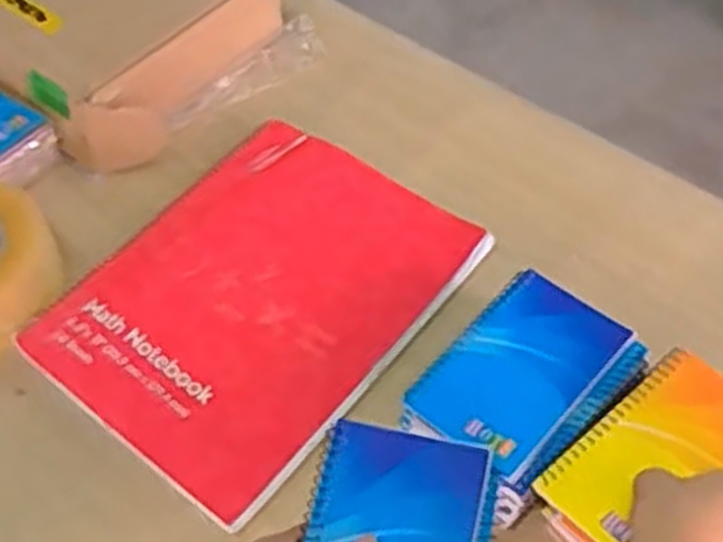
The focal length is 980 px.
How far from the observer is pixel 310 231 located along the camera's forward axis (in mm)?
732

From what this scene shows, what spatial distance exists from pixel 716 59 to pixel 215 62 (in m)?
1.83

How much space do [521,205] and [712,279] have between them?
148 millimetres

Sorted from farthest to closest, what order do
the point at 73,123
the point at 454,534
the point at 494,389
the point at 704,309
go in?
the point at 73,123 > the point at 704,309 > the point at 494,389 > the point at 454,534

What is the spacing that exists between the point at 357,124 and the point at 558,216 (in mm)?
190

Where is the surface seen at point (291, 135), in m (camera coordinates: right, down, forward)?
(-0.057, -0.110, 0.791)

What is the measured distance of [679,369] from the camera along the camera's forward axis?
0.59 meters

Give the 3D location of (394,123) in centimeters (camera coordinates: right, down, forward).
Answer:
(2.8, -12.4, 82.2)

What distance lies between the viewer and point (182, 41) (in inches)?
31.27

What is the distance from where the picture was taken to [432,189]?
0.78 metres

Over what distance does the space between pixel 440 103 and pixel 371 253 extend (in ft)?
0.58

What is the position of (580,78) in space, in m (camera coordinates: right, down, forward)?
(0.542, -0.478, 2.442)

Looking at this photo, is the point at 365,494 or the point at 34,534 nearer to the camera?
the point at 365,494

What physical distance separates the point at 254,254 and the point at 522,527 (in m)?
0.27

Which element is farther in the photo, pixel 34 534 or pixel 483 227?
pixel 483 227

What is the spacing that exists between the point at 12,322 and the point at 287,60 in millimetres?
333

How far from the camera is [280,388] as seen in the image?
65.3 cm

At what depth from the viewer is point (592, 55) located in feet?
7.97

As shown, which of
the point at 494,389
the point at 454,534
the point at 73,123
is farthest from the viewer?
the point at 73,123

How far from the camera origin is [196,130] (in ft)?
2.74

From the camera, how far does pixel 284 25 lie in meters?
0.88

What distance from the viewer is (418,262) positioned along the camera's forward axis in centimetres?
71.2

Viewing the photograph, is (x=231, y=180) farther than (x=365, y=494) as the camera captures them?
Yes
